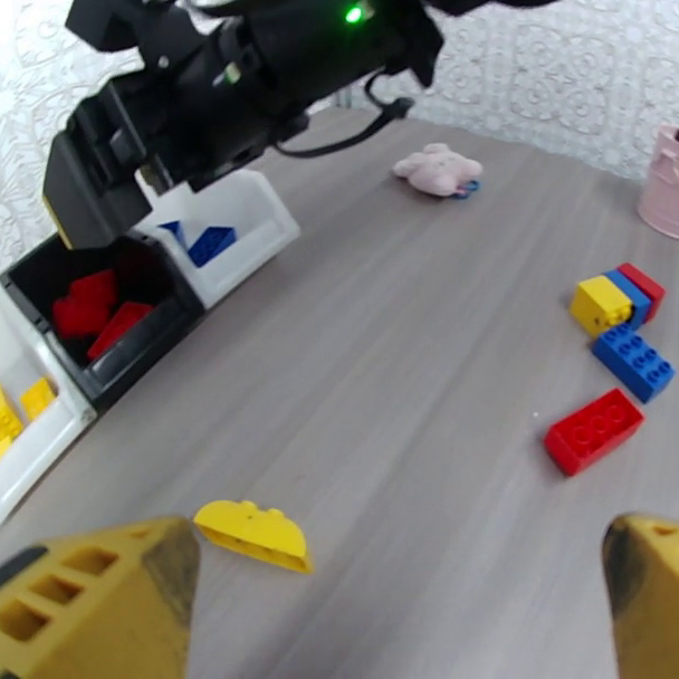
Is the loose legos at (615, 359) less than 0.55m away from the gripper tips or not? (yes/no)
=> yes
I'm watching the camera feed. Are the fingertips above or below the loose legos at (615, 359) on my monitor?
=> below
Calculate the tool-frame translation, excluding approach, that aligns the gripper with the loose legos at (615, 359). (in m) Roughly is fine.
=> right by 0.17m / down by 0.09m
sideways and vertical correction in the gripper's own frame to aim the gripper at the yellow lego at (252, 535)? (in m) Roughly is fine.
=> left by 0.07m / down by 0.11m
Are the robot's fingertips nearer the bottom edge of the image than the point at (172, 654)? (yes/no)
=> no
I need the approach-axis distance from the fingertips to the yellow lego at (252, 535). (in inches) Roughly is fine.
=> about 3in
